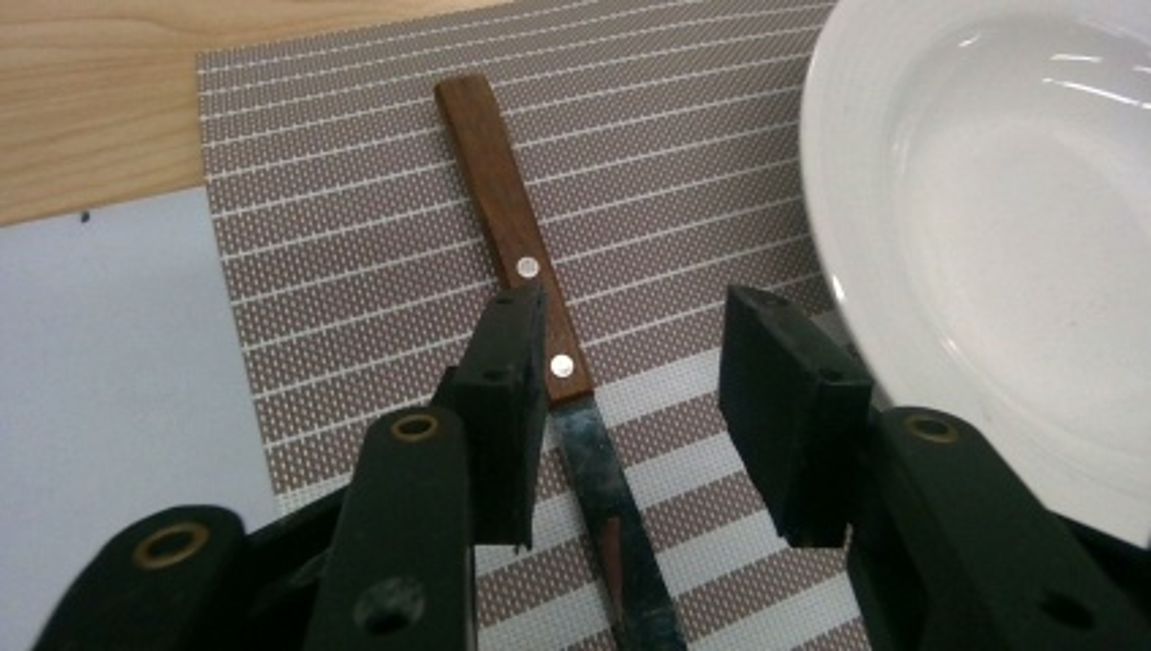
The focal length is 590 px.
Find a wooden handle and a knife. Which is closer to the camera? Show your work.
Wooden handle: at (465, 99), depth ≈ 16.7 cm
Knife: at (644, 622), depth ≈ 14.5 cm
Comparison: 14.5 < 16.7
Closer: knife
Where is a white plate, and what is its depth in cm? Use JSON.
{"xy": [975, 99], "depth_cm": 19.4}
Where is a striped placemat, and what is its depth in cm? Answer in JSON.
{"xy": [650, 88], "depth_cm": 19.2}
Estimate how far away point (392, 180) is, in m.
0.169
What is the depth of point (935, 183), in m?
0.188
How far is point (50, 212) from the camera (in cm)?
17.0
